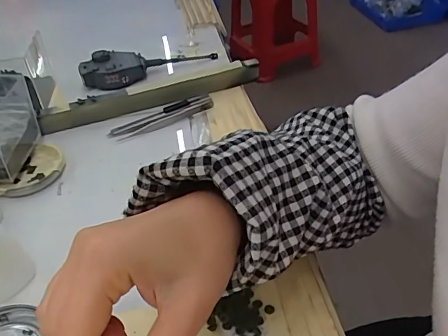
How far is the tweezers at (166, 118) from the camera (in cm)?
51.5
